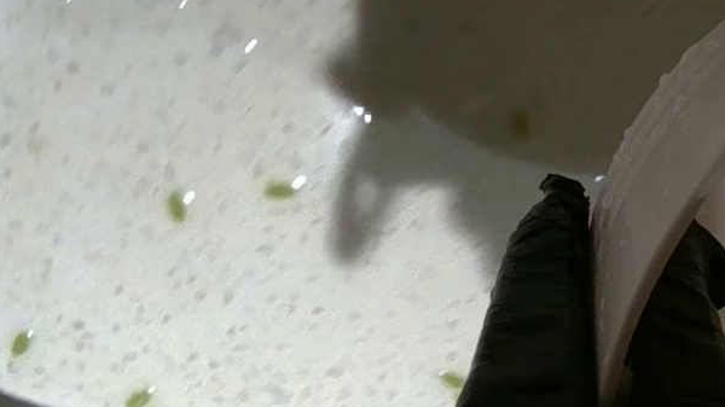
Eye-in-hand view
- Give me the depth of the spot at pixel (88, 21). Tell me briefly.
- About 23.4 cm from the camera.
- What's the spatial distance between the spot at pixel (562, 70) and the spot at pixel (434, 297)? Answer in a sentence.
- The distance is about 8.0 cm.
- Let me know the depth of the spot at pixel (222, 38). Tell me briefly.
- 23.3 cm.
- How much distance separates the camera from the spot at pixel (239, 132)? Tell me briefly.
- Maybe 24.0 cm.
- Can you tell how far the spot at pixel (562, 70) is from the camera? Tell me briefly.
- Somewhere near 22.6 cm.
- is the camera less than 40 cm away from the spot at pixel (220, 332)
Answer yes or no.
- yes
